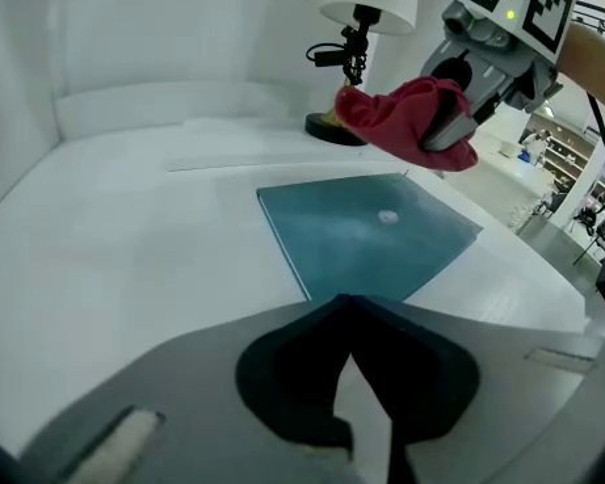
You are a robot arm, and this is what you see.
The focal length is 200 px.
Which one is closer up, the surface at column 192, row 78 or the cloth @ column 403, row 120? The cloth @ column 403, row 120 is closer.
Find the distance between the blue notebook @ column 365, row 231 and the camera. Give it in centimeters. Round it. Close to 16 cm.
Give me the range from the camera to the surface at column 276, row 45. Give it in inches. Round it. The surface at column 276, row 45 sits about 11 in away.
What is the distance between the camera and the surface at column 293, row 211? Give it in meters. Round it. Approximately 0.18 m.
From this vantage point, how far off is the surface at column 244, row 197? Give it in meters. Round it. Close to 0.19 m.
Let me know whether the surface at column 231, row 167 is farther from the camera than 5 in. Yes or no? yes
